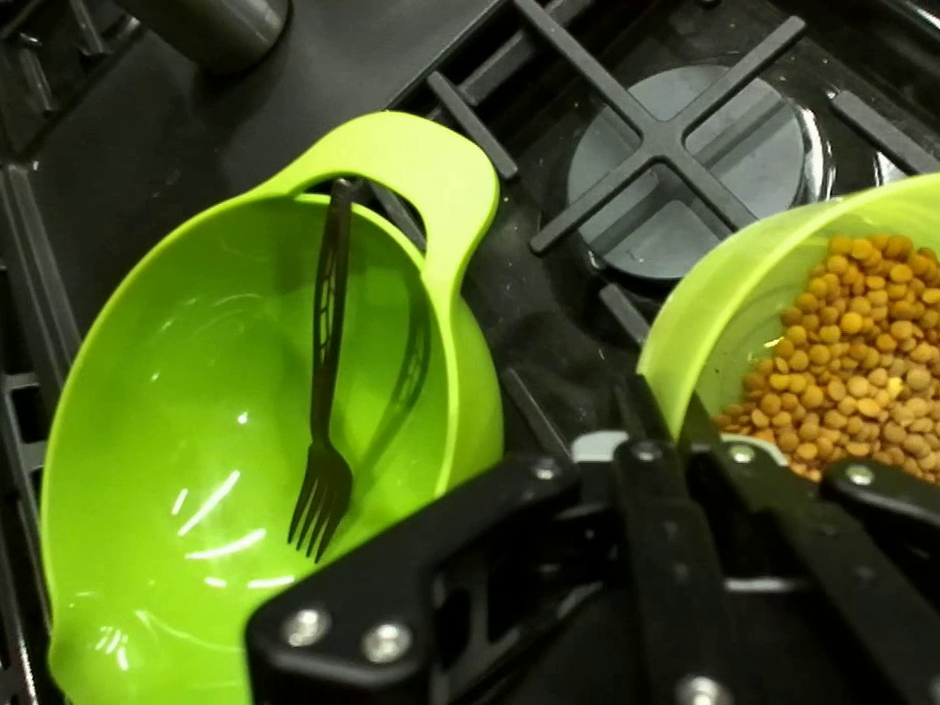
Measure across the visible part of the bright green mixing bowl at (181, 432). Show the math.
True size ≈ 22.0 cm
Opposite edges: (53, 619), (498, 187)
Apparent size = √((498 - 53)² + (619 - 187)²) = 620 px
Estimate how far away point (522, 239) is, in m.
0.42
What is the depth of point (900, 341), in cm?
20.4
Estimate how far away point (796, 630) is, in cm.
8.9
